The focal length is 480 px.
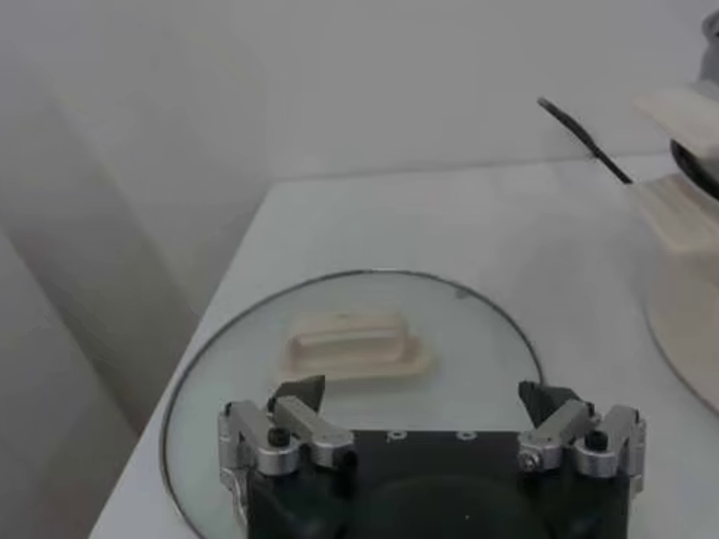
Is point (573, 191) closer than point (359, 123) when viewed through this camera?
Yes

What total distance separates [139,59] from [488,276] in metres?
0.480

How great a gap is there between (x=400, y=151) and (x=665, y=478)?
47.7 cm

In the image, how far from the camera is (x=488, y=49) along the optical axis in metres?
0.559

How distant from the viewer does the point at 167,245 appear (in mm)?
740

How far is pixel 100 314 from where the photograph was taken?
0.827 m

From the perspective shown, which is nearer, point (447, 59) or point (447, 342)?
point (447, 342)

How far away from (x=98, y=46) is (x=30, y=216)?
0.285m

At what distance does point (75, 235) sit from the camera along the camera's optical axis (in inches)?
29.11

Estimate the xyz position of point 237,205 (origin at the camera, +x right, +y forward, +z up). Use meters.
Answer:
(-0.169, 0.696, 0.090)

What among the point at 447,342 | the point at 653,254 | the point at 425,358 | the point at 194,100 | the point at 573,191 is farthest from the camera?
the point at 194,100

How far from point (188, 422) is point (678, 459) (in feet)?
1.090

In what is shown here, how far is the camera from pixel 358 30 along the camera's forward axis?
557 millimetres

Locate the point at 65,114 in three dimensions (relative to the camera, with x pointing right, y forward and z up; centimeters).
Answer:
(-36.9, 63.5, 19.5)

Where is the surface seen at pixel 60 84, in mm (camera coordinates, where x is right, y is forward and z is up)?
(-362, 614, 225)

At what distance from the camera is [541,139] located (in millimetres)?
619

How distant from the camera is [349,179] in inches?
25.81

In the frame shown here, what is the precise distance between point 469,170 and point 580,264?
0.769 ft

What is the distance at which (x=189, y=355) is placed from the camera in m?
0.413

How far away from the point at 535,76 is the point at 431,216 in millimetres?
218

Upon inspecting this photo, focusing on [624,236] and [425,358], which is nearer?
[425,358]

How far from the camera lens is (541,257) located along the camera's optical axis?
470mm

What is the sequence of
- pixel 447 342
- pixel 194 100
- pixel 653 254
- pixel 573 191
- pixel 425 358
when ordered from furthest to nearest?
1. pixel 194 100
2. pixel 573 191
3. pixel 653 254
4. pixel 447 342
5. pixel 425 358
